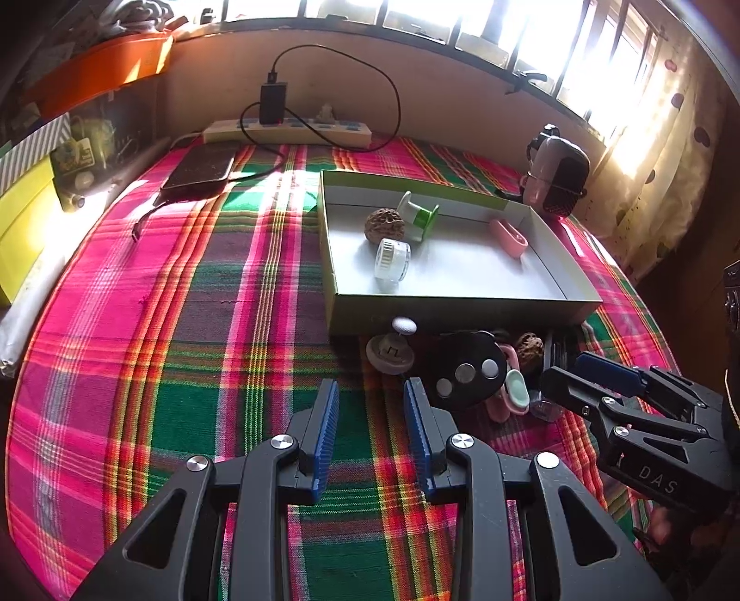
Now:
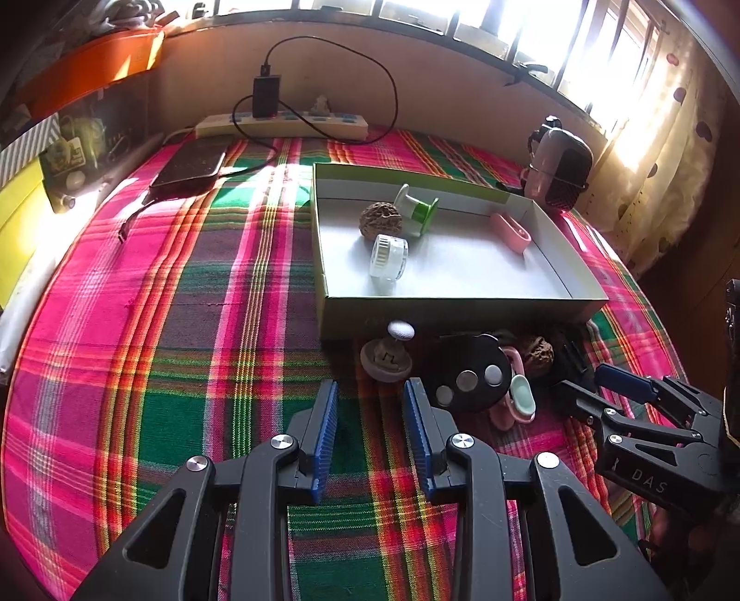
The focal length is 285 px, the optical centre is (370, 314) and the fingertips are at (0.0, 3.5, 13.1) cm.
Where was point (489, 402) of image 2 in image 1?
[486, 394]
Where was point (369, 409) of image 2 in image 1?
[374, 399]
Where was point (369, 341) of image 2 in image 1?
[374, 336]
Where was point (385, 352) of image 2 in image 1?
[390, 346]
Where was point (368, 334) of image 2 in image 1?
[374, 330]
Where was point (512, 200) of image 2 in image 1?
[510, 207]
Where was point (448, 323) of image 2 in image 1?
[448, 320]
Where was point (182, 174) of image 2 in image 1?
[192, 178]
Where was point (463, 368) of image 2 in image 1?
[462, 361]
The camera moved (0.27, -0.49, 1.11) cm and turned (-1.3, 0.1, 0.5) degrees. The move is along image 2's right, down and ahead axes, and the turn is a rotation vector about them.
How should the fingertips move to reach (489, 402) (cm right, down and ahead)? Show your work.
Same point in image 1: (486, 394)
Lens distortion: too large to triangulate
Depth ≈ 12.3 cm
Right of the camera ≈ 5.7 cm
Down from the camera ≈ 4.2 cm
Offset = (right, down, depth) - fingertips = (5.7, 4.2, 12.3) - (0.0, 3.5, 13.1) = (5.7, 0.7, -0.8) cm
Between the fingers? no
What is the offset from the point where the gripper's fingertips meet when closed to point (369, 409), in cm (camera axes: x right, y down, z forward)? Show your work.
Same point in image 1: (374, 399)
Lens distortion: small
Without the rotation = (374, 399) rotated by (1.3, -0.1, -0.5) degrees = (374, 392)
Shift in y = 392 - 409 = -17 px
Pixels from centre = 392 - 314 = 78 px
Depth = (focal length × move down - pixels from centre × move ahead) / shift = (285 × (-0.49) - 78 × 1.11) / (-17) = (-139.65 - 86.58) / (-17) = -226.23 / (-17) = 13.3 cm
Right of the camera ≈ 0.0 cm
Down from the camera ≈ 4.7 cm
Offset = (right, down, depth) - fingertips = (0.0, 4.7, 13.3) - (0.0, 3.5, 13.1) = (0.0, 1.2, 0.2) cm
Between the fingers? maybe
